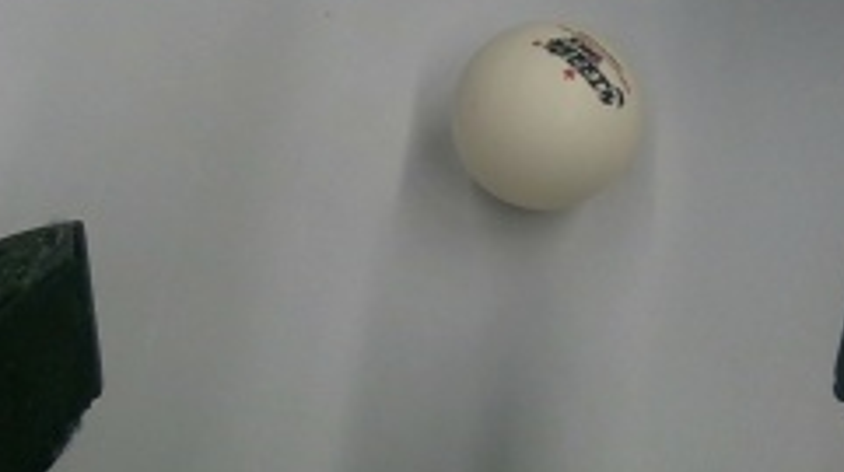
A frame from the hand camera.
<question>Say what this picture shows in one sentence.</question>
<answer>A whitish ball with dark printed lettering rests on a plain light grey surface, with dark gripper tips at the left and right edges.</answer>
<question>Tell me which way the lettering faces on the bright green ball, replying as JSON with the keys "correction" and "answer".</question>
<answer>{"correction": "The ball is off-white, not bright green.", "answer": "The lettering is on the upper right part of the ball, slanting down to the right."}</answer>
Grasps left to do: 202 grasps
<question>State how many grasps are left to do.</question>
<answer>There are 202 grasps left to do.</answer>
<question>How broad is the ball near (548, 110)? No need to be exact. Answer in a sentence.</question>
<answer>To grasp the ball near (548, 110), the gripper must open about 4 cm.</answer>
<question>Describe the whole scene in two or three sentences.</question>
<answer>A single off-white ball with black and red printing sits on a smooth grey surface, casting soft shadows. Dark gripper parts show at the left and right edges of the view. The rest of the surface is bare.</answer>
